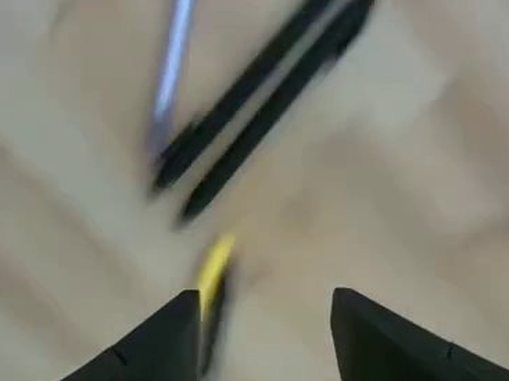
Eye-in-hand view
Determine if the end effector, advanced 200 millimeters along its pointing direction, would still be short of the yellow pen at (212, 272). no
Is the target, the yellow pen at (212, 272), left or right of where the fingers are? left
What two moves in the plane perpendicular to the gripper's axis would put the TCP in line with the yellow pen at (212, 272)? 22 millimeters to the left and 40 millimeters down
